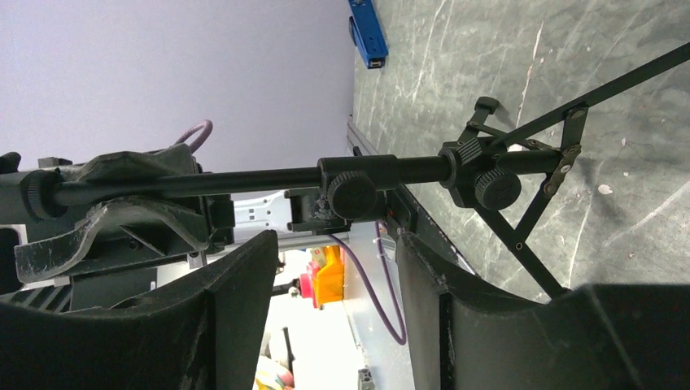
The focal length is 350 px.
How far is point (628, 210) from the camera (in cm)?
18.7
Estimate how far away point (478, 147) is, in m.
0.172
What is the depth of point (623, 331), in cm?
3.1
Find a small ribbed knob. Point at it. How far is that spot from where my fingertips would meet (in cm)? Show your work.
Where the fingertips would meet: at (337, 237), depth ≈ 14.9 cm
Small ribbed knob: at (496, 186), depth ≈ 17.1 cm
Forward = object depth - fingertip depth = 17.1 - 14.9 = 2.2 cm
Right of the fingertips ≈ 7.7 cm
Down from the fingertips ≈ -2.2 cm
Total distance = √(forward² + right² + down²) = √(2.2² + 7.7² + (-2.2)²) = 8.3 cm
